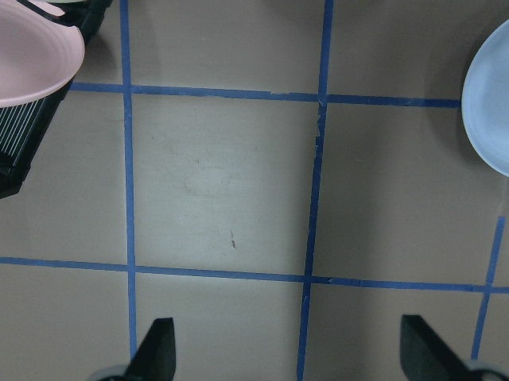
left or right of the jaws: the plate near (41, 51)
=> Left.
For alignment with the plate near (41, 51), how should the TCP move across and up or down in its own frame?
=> Left 25.2 cm, up 18.4 cm.
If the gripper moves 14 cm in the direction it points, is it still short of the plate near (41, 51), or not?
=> Yes.
